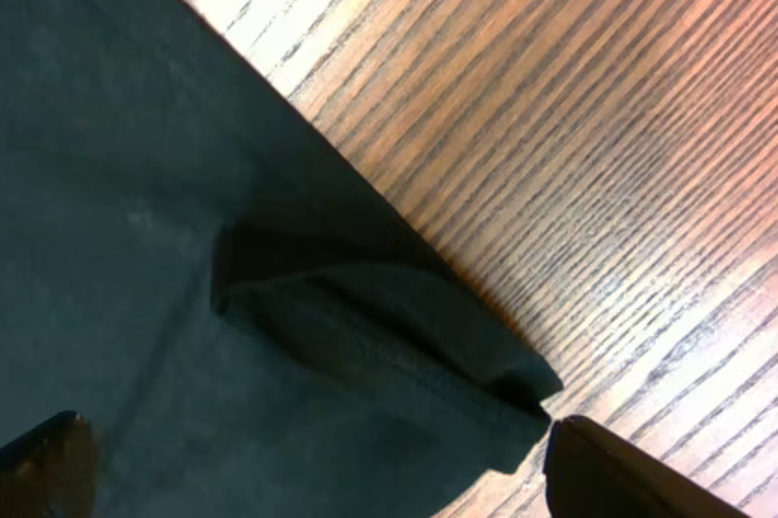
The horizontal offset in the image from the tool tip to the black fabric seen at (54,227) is 9 cm left.
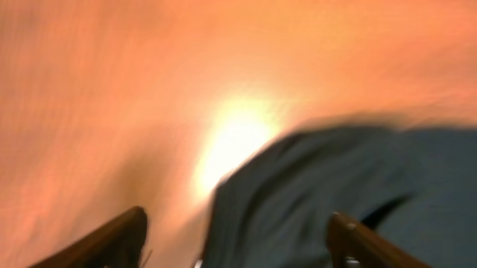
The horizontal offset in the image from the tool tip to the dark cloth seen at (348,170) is 12 cm right.
